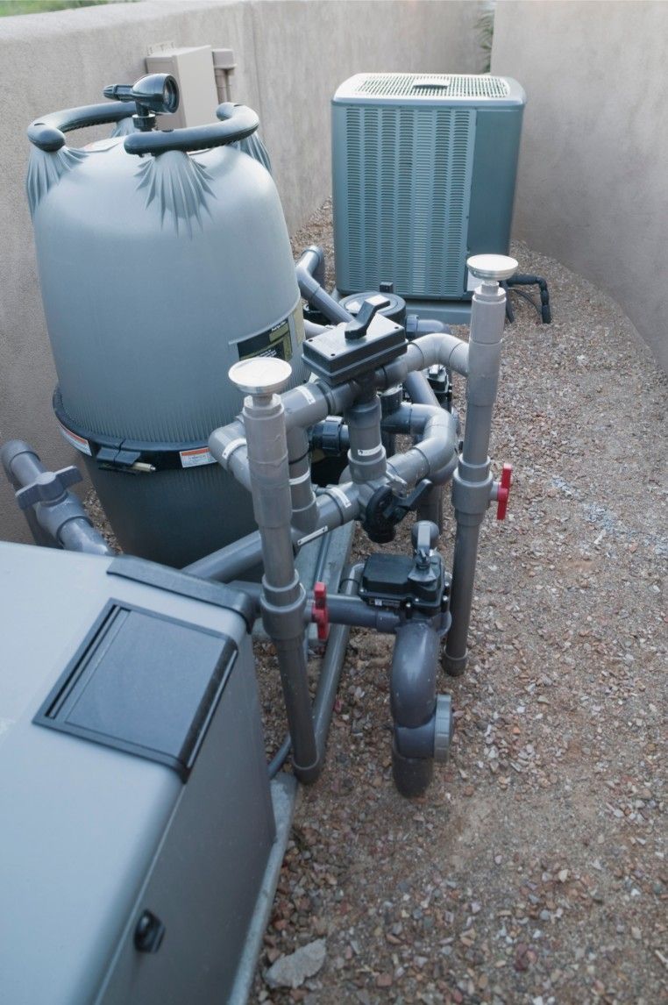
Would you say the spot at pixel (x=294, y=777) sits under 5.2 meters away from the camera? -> yep
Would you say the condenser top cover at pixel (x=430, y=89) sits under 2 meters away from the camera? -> nope
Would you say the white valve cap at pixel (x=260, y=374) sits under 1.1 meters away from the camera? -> nope
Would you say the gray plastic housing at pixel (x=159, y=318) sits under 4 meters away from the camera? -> yep
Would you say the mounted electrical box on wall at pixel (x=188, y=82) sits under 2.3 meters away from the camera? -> nope
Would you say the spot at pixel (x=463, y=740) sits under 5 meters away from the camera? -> yep
